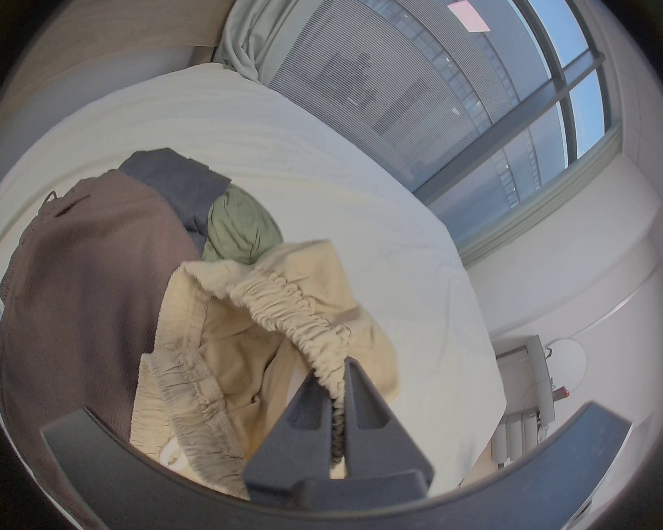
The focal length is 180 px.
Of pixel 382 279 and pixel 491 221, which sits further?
pixel 491 221

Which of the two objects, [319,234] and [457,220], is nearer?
[319,234]

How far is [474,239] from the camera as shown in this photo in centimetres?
145.5

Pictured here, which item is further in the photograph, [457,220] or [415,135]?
[457,220]

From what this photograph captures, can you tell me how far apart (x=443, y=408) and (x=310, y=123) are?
1077 millimetres

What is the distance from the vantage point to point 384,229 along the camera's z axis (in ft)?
1.79

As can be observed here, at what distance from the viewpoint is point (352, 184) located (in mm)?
567

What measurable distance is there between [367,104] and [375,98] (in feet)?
0.19

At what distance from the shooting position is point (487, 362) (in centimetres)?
67.5

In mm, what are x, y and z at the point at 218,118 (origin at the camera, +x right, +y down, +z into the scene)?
(-268, -347, 319)

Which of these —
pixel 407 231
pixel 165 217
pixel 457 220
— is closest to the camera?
pixel 165 217

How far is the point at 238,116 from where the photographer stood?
1.206 feet

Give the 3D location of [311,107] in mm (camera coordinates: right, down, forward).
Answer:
(-116, -907, 854)

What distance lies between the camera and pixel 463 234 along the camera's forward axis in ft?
5.14

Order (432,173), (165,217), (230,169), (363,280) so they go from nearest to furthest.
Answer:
(165,217)
(230,169)
(363,280)
(432,173)

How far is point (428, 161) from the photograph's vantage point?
115.0 cm

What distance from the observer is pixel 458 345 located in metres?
0.52

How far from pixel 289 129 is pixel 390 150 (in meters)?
0.86

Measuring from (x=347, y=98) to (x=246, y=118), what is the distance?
76.9 cm

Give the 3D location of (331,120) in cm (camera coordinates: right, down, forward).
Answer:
(-0.1, -87.0, 92.9)

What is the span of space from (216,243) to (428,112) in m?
1.36

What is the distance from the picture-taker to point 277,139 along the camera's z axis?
42.7cm

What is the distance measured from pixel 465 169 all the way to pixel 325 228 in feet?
4.26
